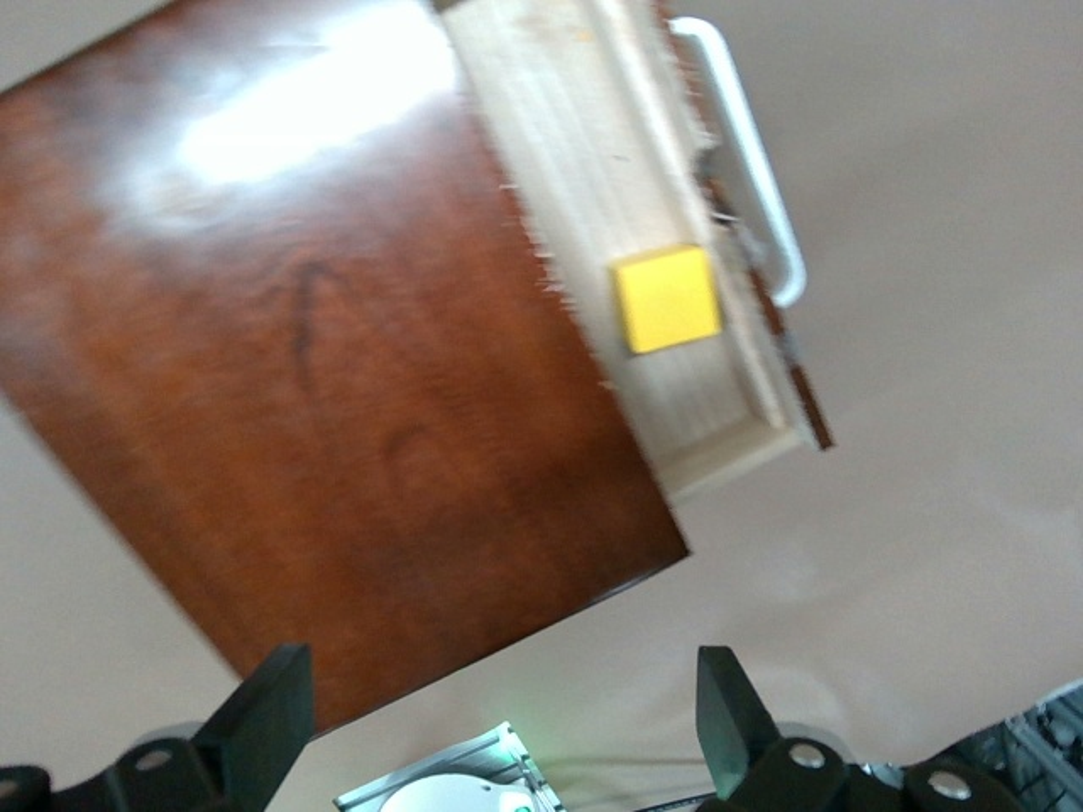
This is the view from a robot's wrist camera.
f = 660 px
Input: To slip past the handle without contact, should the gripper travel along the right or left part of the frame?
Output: Left.
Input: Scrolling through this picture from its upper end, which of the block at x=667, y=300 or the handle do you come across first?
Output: The handle.
